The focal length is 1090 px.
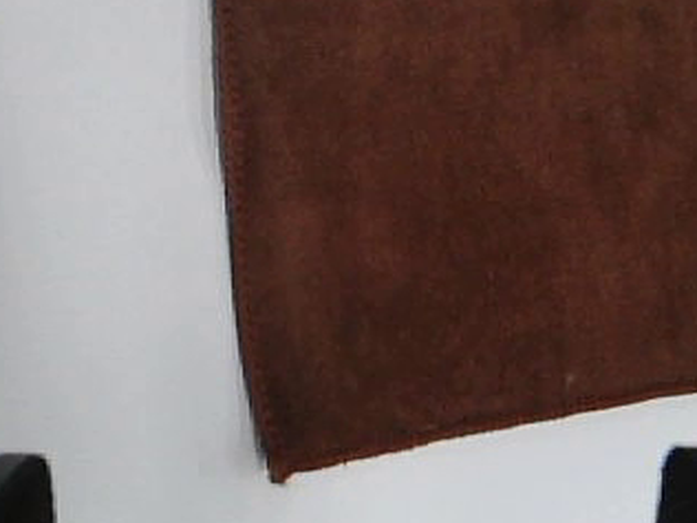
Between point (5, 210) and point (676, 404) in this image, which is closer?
point (5, 210)

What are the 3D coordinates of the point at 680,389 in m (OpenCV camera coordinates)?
(0.094, 0.036, 0.309)

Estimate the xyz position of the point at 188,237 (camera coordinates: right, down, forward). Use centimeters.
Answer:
(-3.5, -0.5, 23.5)

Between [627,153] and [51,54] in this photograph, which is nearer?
[51,54]

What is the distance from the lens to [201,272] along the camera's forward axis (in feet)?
0.775

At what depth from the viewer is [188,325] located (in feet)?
0.767

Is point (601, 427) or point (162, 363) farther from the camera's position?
point (601, 427)

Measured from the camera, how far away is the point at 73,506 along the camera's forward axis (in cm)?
21.9

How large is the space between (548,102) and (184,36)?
0.102 m

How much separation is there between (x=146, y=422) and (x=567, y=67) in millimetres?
147

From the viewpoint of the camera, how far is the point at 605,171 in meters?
0.297

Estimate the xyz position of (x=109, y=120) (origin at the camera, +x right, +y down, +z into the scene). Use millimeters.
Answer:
(-50, -30, 228)

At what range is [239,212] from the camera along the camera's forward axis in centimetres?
24.0

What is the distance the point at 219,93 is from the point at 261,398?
0.068 m

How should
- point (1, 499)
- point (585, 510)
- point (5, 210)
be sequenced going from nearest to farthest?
1. point (1, 499)
2. point (5, 210)
3. point (585, 510)

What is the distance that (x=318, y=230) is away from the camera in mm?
250

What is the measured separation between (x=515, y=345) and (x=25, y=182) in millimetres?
128

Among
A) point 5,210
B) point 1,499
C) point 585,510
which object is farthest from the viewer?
point 585,510

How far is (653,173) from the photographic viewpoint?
12.08 inches

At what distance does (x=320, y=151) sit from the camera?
251mm

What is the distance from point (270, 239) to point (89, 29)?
59 millimetres

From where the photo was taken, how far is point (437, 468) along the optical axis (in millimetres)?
265

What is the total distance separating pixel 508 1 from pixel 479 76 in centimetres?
2.3
